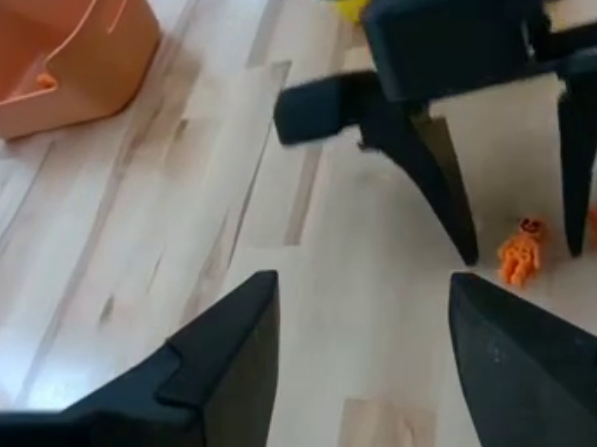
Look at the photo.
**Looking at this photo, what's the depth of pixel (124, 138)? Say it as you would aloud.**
Four hundred fifty-three millimetres

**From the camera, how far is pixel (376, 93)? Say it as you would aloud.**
Two hundred fifty-one millimetres

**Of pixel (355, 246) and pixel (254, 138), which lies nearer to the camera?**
Pixel (355, 246)

